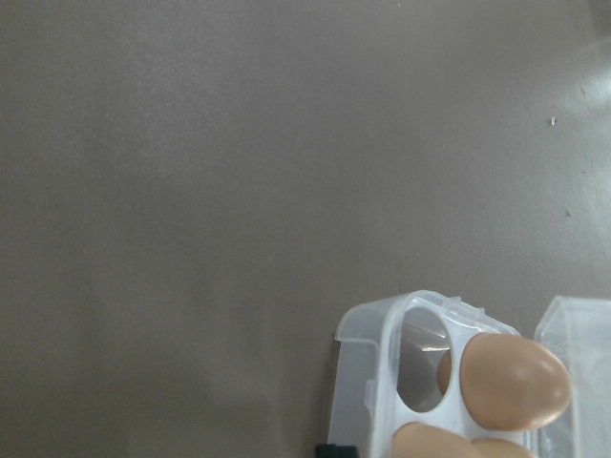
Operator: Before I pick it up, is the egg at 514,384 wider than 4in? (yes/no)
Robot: No
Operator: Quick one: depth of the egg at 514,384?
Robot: 18.6cm
